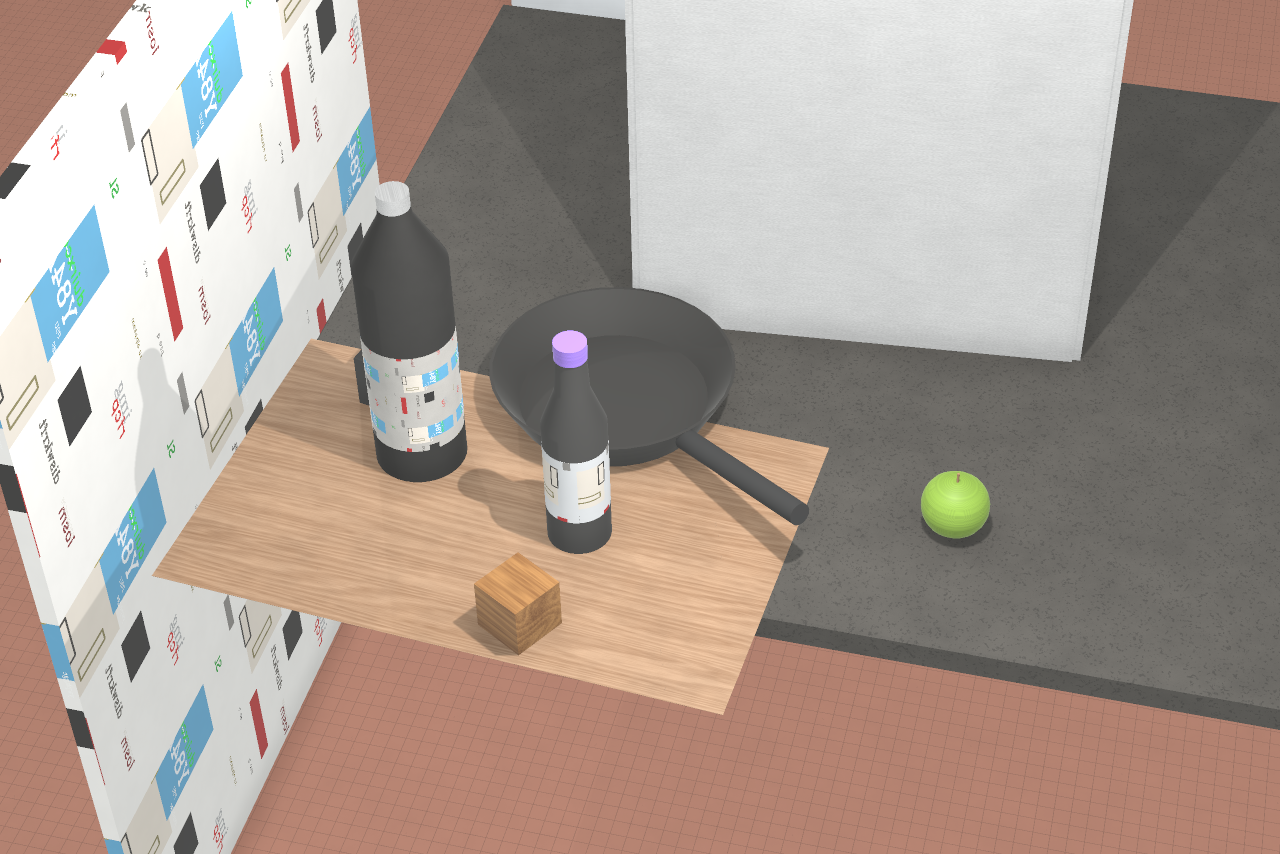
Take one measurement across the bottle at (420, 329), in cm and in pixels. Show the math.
Physical span ≈ 8.6 cm
Endpoints: (360, 337), (455, 325)
Span in pixels = sqrt((455 - 360)^2 + (337 - 325)^2) = 96 px
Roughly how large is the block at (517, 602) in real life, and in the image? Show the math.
Physical span ≈ 7.9 cm
Endpoints: (484, 628), (552, 577)
Span in pixels = sqrt((552 - 484)^2 + (628 - 577)^2) = 85 px
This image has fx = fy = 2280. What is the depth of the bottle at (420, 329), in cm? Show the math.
Distance from the camera = focal length * physical span / span in pixels = 2280 * 8.6 / 96 = 204.2 cm
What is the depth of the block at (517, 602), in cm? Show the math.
Distance from the camera = focal length * physical span / span in pixels = 2280 * 7.9 / 85 = 211.9 cm
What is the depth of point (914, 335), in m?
2.289
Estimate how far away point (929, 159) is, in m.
2.142
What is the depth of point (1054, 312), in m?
2.240
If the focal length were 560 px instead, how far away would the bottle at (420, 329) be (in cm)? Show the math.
Distance from the camera = focal length * physical span / span in pixels = 560 * 8.6 / 96 = 50.2 cm
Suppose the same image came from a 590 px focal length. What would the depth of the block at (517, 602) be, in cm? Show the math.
Distance from the camera = focal length * physical span / span in pixels = 590 * 7.9 / 85 = 54.8 cm
